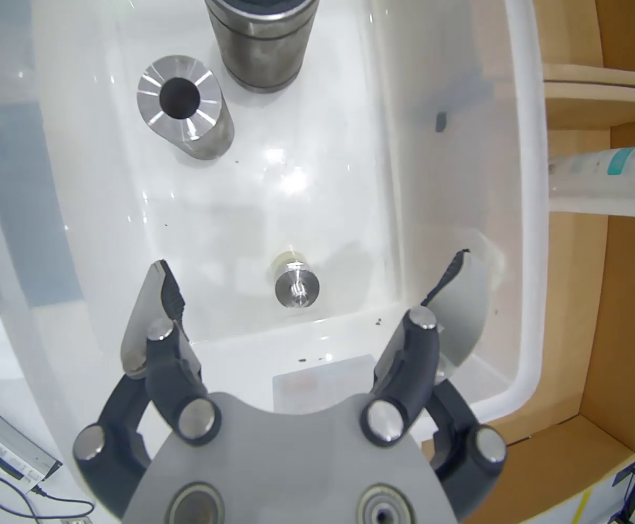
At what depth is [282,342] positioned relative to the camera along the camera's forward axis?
19.5 cm

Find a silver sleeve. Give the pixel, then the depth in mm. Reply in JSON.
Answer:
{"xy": [185, 108], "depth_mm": 109}

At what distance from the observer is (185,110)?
10.9 centimetres

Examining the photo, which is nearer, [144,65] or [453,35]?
[453,35]

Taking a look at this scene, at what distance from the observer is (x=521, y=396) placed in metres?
0.12

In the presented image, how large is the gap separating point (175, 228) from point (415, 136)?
0.16m

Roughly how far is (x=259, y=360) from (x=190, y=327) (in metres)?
0.06

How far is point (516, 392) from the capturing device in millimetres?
116

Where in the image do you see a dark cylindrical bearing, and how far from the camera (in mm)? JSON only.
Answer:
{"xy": [261, 32], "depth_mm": 92}

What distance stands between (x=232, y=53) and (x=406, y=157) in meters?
0.12

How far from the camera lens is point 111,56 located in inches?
5.12

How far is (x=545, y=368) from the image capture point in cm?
25.0

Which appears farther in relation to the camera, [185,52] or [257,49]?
[185,52]

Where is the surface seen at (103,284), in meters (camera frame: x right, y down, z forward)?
(-0.147, 0.016, 0.161)

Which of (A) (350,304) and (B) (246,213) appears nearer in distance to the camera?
(B) (246,213)

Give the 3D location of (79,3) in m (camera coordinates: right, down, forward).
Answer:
(-0.145, -0.157, 0.117)

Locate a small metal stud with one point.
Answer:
(296, 286)

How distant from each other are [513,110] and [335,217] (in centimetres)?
11.3

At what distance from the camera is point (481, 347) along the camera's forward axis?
5.16 inches

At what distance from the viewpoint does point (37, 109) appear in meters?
0.13
